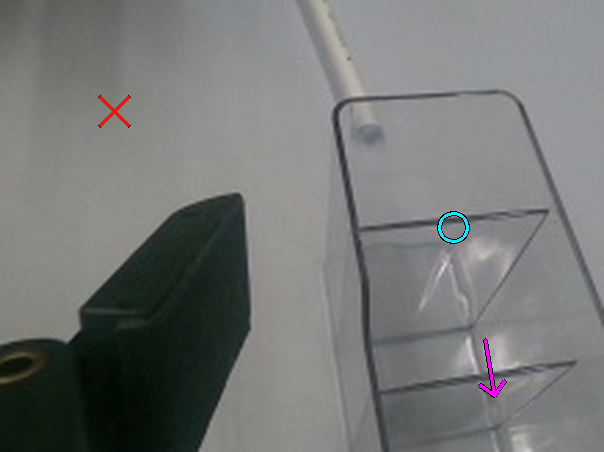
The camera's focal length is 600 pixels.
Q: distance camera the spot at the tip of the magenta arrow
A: The spot at the tip of the magenta arrow sits about 24.0 centimetres away.
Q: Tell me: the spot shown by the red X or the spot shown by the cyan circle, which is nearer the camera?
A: The closer one is the spot shown by the cyan circle.
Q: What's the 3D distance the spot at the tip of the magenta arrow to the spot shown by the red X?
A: roughly 22.5 centimetres
